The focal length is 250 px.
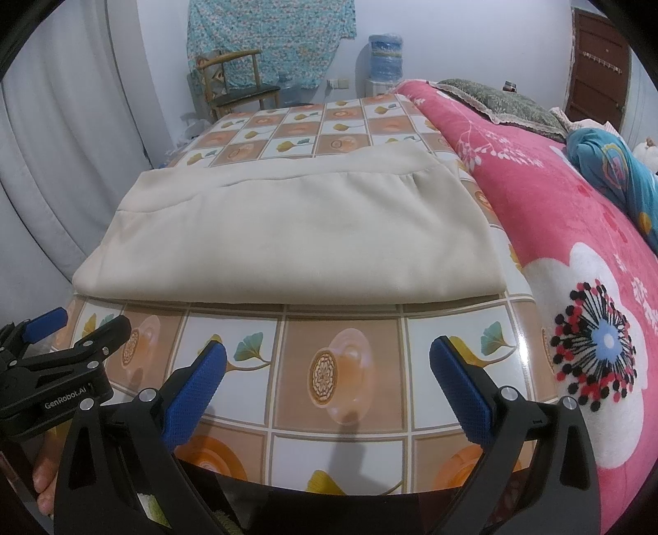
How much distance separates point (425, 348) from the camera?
7.17 inches

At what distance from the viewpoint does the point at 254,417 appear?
16.1cm

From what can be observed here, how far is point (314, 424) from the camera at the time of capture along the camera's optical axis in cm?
15.6

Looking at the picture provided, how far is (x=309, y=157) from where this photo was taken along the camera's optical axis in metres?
0.393

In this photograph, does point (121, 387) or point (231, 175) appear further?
point (231, 175)

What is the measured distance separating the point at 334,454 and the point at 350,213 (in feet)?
0.642

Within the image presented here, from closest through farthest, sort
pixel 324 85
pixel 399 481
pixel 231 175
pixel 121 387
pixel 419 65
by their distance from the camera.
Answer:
pixel 399 481
pixel 121 387
pixel 231 175
pixel 419 65
pixel 324 85

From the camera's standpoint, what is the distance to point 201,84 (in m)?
1.445

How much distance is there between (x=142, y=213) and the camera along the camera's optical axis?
0.289 metres

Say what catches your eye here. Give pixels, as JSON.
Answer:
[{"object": "pink floral bed blanket", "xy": [554, 214]}]

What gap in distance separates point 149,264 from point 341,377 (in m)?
0.213

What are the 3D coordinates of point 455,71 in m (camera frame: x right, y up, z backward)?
(1.045, 1.605, -1.348)

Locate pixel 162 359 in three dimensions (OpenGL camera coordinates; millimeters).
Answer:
(-151, -80, -191)

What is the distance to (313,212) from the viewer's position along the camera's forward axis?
0.223 metres

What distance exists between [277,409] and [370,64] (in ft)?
7.289

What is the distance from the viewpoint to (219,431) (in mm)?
154

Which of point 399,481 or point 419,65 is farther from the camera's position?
point 419,65
